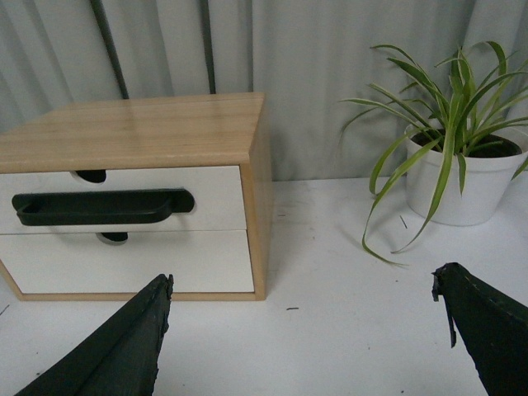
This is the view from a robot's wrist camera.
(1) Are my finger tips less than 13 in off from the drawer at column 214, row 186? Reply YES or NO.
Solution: YES.
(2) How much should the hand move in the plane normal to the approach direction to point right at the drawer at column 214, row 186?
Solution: 2.3 in left, then 3.3 in down.
